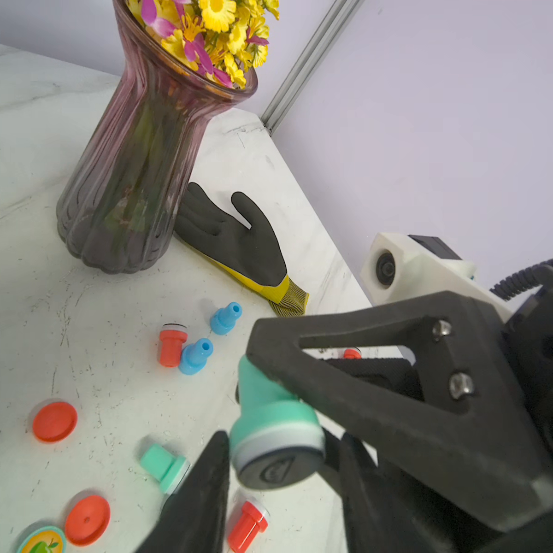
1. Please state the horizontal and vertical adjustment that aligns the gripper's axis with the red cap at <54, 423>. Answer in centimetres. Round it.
left 17 centimetres, then down 11 centimetres
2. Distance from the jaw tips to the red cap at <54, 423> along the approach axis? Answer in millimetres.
96 millimetres
